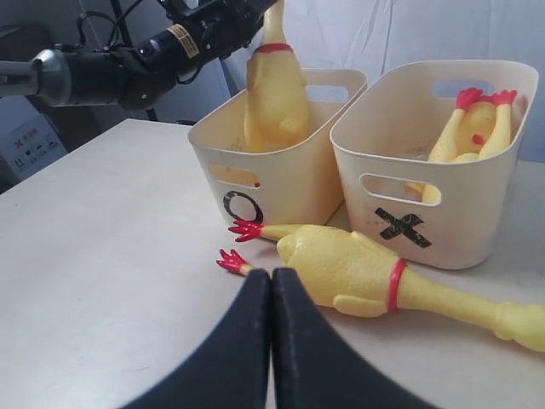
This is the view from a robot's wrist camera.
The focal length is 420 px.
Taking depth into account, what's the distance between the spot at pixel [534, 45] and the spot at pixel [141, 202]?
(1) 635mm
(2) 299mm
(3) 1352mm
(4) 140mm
(1) 635mm
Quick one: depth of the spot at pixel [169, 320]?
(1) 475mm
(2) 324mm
(1) 475mm
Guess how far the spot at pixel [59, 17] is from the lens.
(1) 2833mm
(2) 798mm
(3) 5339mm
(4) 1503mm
(4) 1503mm
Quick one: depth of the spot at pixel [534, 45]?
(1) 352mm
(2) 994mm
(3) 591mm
(3) 591mm
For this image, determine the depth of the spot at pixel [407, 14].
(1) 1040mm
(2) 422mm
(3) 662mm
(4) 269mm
(3) 662mm
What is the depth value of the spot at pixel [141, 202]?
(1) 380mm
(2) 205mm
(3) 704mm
(3) 704mm
